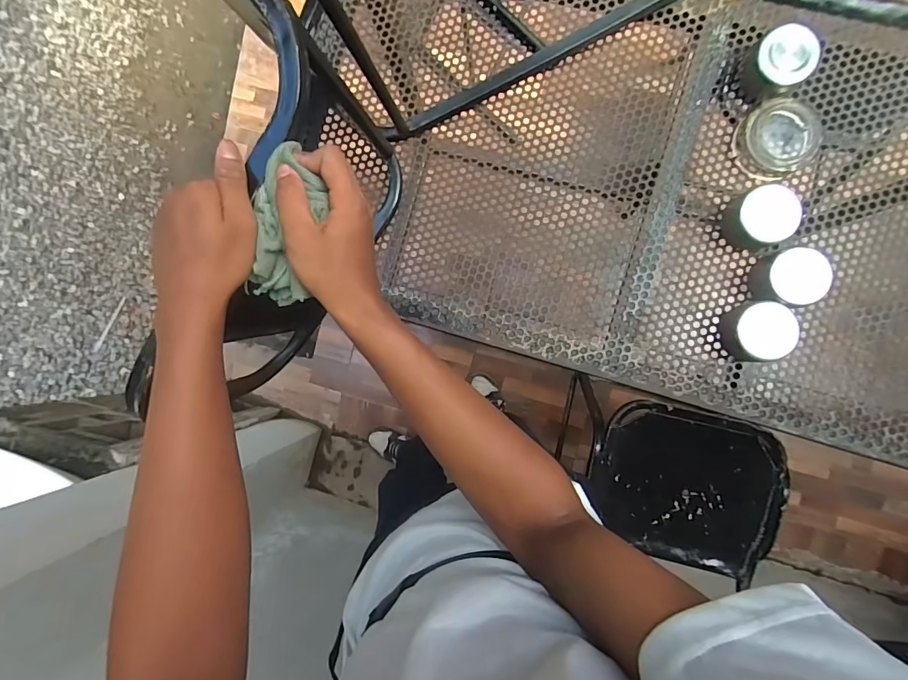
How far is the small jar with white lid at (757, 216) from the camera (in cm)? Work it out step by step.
Opposite edges: (722, 216), (802, 216)
Physical size ≈ 10.9 cm
Size in pixels = 802 - 722 = 80 px
Focal length ≈ 420 px
Depth = focal length × physical size / size in pixels = 420 × 10.9 / 80 = 57.2 cm
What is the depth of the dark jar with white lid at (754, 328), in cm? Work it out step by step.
Opposite edges: (718, 331), (800, 331)
Physical size ≈ 11.2 cm
Size in pixels = 800 - 718 = 82 px
Depth = focal length × physical size / size in pixels = 420 × 11.2 / 82 = 57.4 cm
